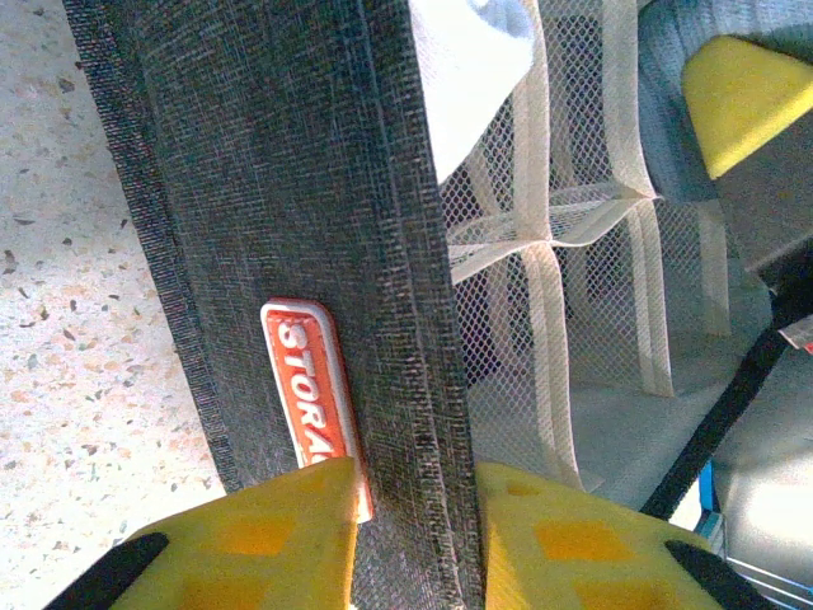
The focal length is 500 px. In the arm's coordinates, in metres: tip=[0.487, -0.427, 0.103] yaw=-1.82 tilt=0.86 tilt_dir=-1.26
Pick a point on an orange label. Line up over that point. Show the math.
Orange label: at (308, 395)
Going straight down, the gripper lands at: (413, 486)
Error right in the image ≈ -0.011 m
Error up in the image ≈ 0.017 m
Image right, in the arm's axes = (cos(yaw), sin(yaw)) = (cos(-1.82), sin(-1.82)) = (-0.247, -0.969)
Image up, in the arm's axes = (-sin(yaw), cos(yaw)) = (0.969, -0.247)
Move = error right * image right + error up * image up = -0.011 * (-0.247, -0.969) + 0.017 * (0.969, -0.247) = (0.019, 0.006) m
Target = tip + move = (0.487, -0.427) + (0.019, 0.006) = (0.506, -0.421) m
Distance to move = sqrt(0.019^2 + 0.006^2) = 0.01992 m
Lined up to begin with (within 0.02 m)? 0.01992 < 0.02, so yes
